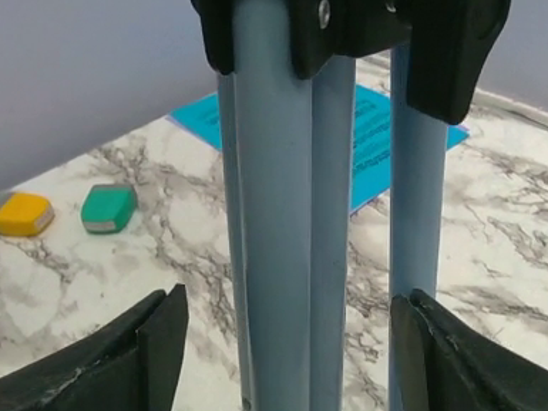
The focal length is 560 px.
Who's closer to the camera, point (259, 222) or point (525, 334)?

Point (259, 222).

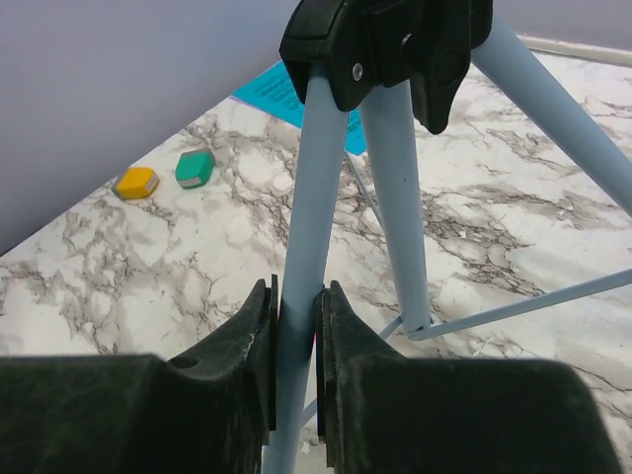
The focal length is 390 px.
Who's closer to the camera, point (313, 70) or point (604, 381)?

Point (313, 70).

